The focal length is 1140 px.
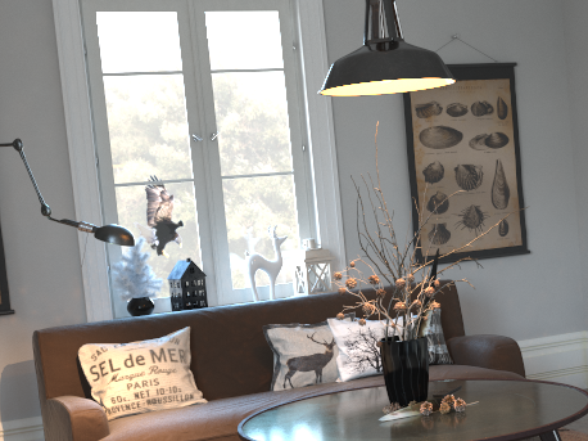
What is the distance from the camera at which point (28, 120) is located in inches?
226

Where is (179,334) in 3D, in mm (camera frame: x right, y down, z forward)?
(-521, 522, 5229)

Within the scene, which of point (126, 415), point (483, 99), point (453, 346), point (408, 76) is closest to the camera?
point (408, 76)

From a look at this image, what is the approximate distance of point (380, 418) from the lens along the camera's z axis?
3.97 meters

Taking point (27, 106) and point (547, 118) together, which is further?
point (547, 118)

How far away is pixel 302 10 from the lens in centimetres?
627

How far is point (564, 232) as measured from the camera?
6885 millimetres

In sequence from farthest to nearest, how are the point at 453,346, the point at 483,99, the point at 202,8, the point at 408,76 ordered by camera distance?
1. the point at 483,99
2. the point at 202,8
3. the point at 453,346
4. the point at 408,76

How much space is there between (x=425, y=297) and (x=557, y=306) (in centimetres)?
295

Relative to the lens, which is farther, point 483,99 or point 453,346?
point 483,99

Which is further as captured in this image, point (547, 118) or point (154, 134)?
point (547, 118)

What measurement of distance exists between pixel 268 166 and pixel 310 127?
31 cm

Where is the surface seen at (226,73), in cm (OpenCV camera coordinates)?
(-35, -77, 616)

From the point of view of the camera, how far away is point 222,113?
6147 mm

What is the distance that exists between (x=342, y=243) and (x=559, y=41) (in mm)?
1911

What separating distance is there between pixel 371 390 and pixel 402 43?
1.47m

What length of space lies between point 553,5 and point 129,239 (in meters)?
3.63

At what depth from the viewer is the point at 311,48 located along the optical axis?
6279mm

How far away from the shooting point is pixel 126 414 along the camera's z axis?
4982 mm

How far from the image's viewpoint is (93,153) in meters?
5.83

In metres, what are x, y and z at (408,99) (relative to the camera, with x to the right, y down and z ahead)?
(0.65, -0.68, 6.46)

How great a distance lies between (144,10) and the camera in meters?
6.00

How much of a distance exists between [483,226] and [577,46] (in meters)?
1.24
